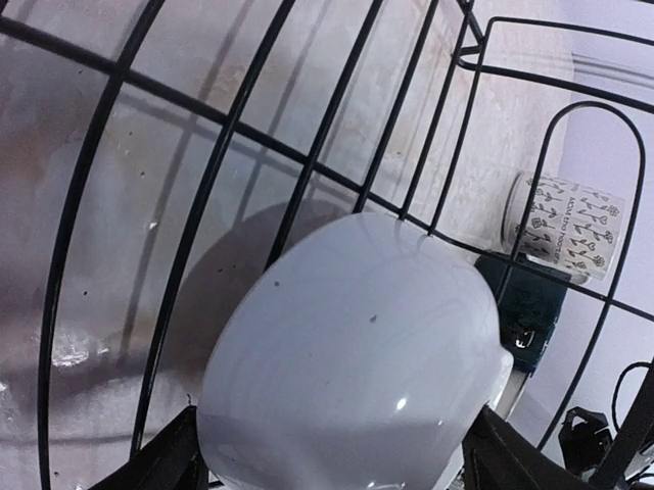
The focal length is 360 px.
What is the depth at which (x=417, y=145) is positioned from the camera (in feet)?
0.560

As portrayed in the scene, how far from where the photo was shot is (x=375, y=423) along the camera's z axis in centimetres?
6.8

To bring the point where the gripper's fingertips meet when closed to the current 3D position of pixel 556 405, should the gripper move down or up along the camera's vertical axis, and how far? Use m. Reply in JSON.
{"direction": "down", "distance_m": 0.309}

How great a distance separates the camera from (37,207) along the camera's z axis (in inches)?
2.50

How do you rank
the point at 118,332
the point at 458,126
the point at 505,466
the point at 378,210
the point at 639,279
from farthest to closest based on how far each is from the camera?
the point at 639,279, the point at 458,126, the point at 378,210, the point at 118,332, the point at 505,466

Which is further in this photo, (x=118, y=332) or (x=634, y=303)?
(x=634, y=303)

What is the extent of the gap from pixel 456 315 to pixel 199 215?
7.3 cm

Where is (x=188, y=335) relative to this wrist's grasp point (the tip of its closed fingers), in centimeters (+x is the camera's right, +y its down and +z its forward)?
(-4.6, -2.2, 1.2)

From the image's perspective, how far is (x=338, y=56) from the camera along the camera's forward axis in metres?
0.116

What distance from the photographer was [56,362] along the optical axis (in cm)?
7.5

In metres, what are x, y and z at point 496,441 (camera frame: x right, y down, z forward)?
(0.038, 0.045, 0.068)

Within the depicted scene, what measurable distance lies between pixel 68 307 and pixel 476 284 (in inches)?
4.15

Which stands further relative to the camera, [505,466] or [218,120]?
[218,120]

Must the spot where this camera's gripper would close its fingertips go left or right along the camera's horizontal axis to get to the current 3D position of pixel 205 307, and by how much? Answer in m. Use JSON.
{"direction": "left", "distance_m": 0.040}

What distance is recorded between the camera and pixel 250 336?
0.242 ft

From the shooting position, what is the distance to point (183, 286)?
0.101 meters

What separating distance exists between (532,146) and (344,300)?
0.387 m

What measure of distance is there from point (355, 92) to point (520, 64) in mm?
235

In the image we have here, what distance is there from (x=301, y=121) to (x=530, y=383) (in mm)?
821

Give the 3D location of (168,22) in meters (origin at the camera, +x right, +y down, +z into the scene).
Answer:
(-0.040, -0.055, 0.072)

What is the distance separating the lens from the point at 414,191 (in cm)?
17.4

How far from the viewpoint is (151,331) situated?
0.315 ft

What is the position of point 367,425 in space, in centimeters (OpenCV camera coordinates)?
(0.8, 3.7, 6.7)

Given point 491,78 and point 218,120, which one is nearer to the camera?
point 218,120

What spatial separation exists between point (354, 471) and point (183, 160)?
0.086 m

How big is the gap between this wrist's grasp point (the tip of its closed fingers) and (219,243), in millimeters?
63

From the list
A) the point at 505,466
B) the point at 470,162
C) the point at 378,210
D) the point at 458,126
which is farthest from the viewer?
the point at 470,162
